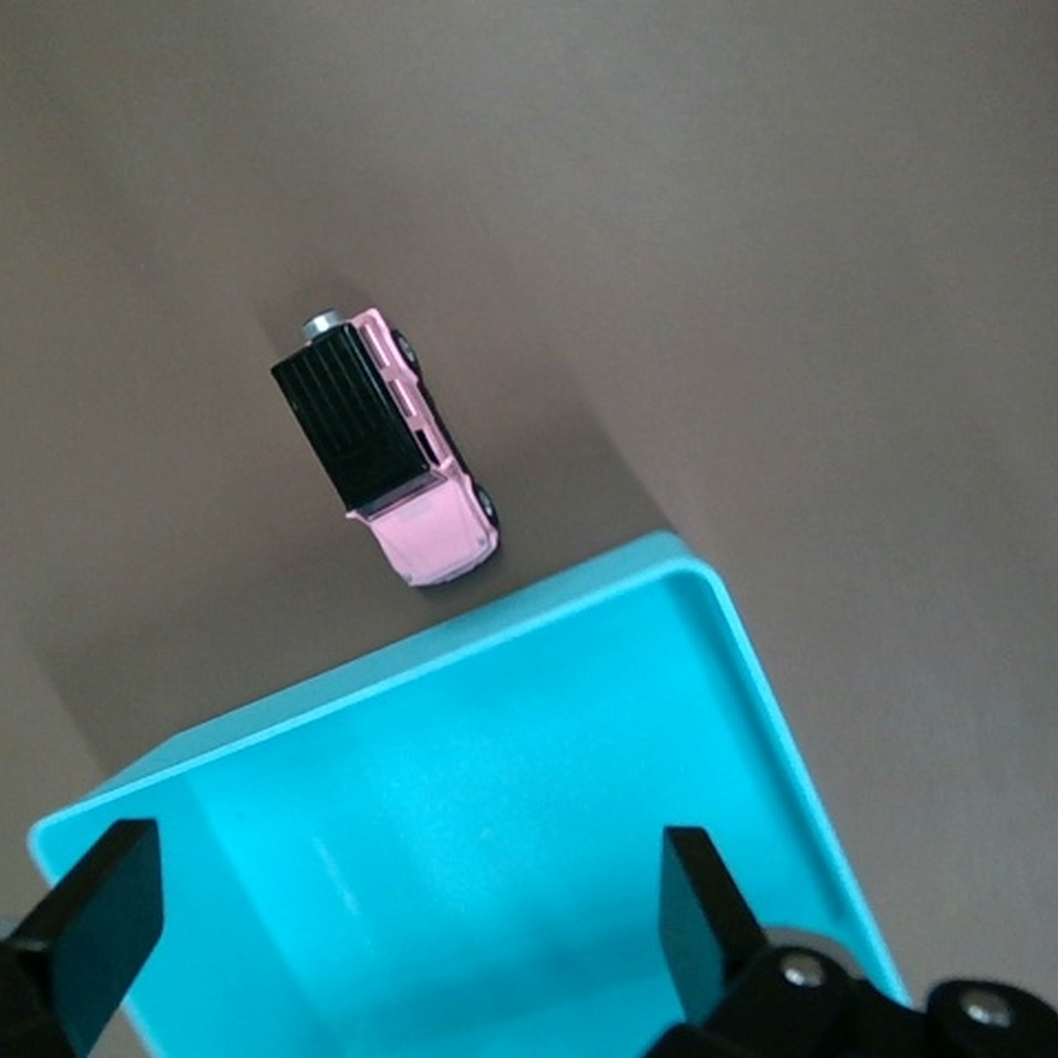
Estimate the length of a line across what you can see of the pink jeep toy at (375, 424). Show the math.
Real size ≈ 13.8 cm
Endpoints: (318, 315), (456, 577)
Size in pixels = √((456 - 318)² + (577 - 315)²) = 296 px
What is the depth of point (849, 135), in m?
0.351
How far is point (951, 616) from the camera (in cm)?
38.4
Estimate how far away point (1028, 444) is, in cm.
36.4
